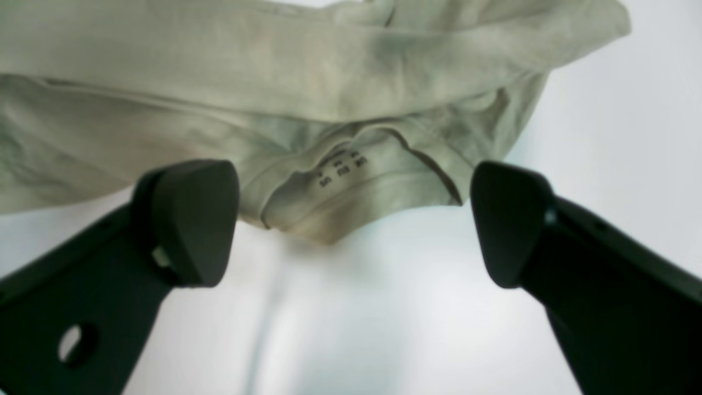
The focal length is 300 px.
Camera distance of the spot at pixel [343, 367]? 0.194 meters
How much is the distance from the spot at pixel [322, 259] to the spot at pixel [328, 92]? 0.109 meters
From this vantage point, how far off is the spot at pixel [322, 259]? 0.202 meters
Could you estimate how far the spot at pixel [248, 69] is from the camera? 0.192 meters
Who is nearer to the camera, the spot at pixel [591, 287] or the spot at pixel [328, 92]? The spot at pixel [591, 287]
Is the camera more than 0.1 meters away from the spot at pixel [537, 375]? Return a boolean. True
